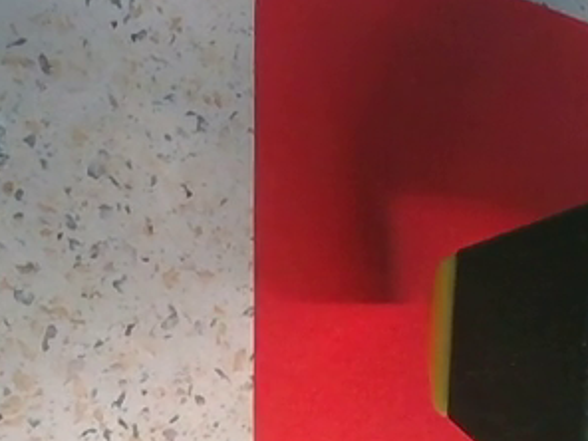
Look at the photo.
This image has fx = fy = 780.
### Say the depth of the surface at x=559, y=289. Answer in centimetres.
about 14.4 centimetres

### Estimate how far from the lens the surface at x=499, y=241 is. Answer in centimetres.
about 15.6 centimetres

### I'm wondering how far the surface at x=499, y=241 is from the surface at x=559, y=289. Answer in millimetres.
about 17 millimetres

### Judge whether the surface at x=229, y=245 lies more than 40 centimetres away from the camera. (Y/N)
N

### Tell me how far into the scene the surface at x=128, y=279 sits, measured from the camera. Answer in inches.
about 6.2 inches

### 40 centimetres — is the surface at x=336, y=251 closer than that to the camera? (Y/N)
Y

